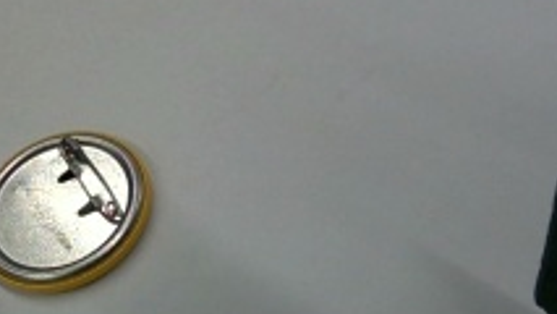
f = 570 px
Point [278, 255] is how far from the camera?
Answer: 12.6 cm
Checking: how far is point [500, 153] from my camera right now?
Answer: 13.9 cm
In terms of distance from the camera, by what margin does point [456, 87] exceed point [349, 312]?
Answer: 3.3 cm
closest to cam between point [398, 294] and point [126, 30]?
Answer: point [398, 294]
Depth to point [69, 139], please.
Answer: 14.2 cm
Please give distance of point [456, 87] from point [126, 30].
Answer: 9.7 cm
